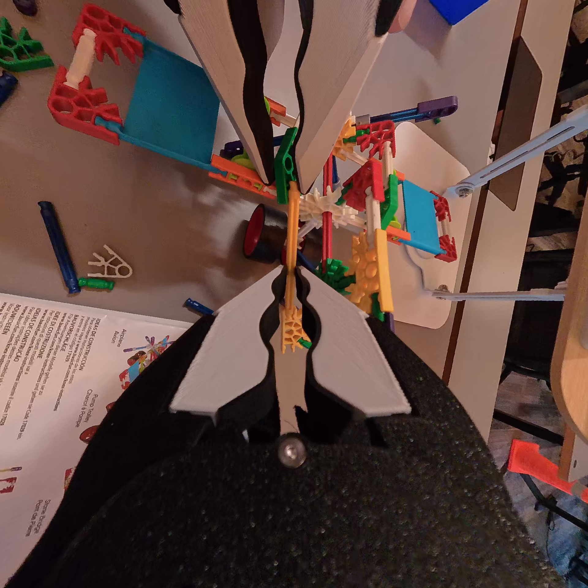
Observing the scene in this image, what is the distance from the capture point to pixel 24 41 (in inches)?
5.32

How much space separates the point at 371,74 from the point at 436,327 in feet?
1.00

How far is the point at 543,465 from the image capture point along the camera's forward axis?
2.19m

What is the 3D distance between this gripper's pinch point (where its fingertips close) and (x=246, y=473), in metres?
0.12

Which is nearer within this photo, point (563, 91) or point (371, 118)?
point (371, 118)

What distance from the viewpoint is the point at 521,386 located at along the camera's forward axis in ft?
7.76

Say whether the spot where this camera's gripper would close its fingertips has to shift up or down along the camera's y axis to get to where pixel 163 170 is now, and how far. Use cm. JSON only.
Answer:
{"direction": "up", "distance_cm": 7.3}

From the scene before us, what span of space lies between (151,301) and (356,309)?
0.15 meters

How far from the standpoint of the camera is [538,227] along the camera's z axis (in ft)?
5.27

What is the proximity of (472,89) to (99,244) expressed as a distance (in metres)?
0.48

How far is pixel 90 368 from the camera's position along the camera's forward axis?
0.15m

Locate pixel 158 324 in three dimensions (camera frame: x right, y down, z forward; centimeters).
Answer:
(-9.4, 2.1, 17.1)

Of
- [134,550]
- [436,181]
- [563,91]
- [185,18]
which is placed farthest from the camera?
[563,91]

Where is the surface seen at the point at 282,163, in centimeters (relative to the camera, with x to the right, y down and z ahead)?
(-0.6, -6.4, 12.2)

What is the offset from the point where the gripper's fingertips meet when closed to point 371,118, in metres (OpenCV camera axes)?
(0.050, -0.101, 0.010)

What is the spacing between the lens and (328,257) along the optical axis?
14.8 centimetres

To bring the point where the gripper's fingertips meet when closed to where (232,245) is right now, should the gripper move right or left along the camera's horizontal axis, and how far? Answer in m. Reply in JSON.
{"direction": "left", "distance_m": 0.051}

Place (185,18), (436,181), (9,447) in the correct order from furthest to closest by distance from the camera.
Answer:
(436,181)
(9,447)
(185,18)

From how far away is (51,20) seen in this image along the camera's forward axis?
0.14m

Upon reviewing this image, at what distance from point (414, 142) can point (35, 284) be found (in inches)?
14.65

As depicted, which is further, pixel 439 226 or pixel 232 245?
pixel 439 226

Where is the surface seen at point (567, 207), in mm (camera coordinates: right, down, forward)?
(2544, -806, 2299)

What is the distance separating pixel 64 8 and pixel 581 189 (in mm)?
2234

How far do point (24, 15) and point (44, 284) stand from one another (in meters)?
0.15

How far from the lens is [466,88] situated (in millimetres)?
334

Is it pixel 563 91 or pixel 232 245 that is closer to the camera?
pixel 232 245

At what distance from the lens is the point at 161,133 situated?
11.9cm
